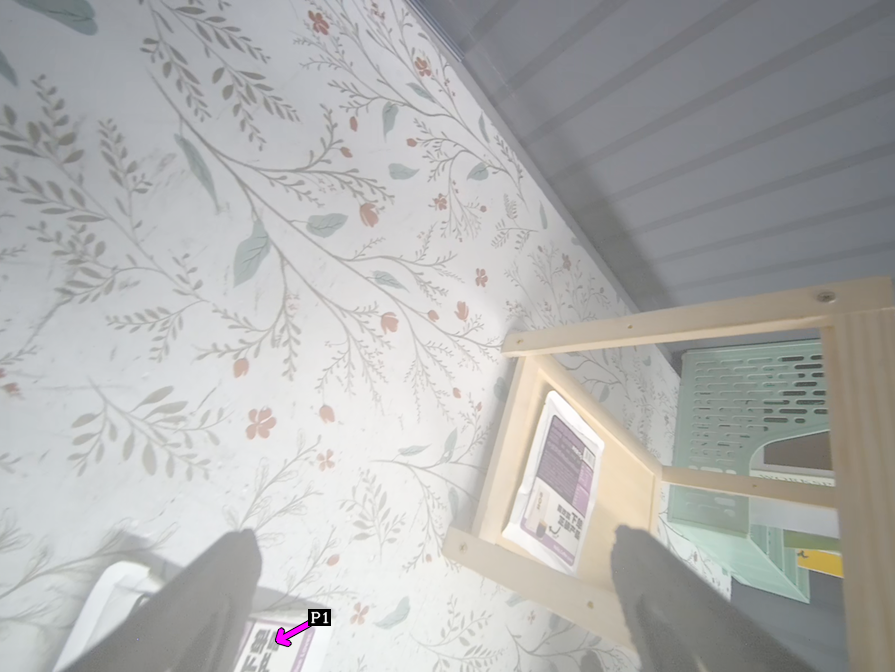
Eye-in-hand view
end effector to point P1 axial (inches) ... 2
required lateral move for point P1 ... left
